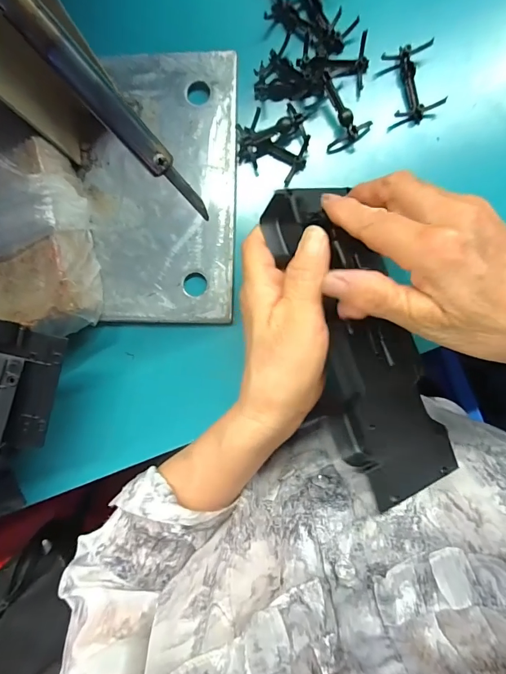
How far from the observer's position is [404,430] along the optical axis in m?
0.239

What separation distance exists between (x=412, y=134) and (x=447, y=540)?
78.3 centimetres

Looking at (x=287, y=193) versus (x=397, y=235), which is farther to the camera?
(x=287, y=193)

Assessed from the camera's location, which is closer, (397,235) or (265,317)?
(397,235)

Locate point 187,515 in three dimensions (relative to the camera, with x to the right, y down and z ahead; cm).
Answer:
(-4.2, 11.6, 25.0)

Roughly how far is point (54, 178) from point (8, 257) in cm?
5.9

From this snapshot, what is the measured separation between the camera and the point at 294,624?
185 millimetres

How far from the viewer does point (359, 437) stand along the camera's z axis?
228mm

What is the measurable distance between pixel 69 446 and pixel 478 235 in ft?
1.013

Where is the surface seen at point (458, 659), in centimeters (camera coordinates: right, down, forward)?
(8.9, 14.0, 16.7)

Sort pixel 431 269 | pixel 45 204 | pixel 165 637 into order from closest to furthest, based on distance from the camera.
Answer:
pixel 431 269, pixel 165 637, pixel 45 204

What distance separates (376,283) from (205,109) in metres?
0.198

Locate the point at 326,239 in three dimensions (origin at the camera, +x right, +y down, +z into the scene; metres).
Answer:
(0.041, -0.055, 0.217)

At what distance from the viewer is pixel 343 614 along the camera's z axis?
197 mm

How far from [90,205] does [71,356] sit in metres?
0.117

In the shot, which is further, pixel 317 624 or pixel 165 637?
pixel 165 637

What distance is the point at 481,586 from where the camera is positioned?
17.9 cm

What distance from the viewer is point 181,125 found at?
11.39 inches

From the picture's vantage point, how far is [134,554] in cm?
26.6

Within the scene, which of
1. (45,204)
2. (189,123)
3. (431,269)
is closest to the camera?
(431,269)

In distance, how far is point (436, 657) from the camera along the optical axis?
172 millimetres

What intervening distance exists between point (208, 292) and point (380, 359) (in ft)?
0.435

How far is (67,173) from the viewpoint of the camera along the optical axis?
0.268 m
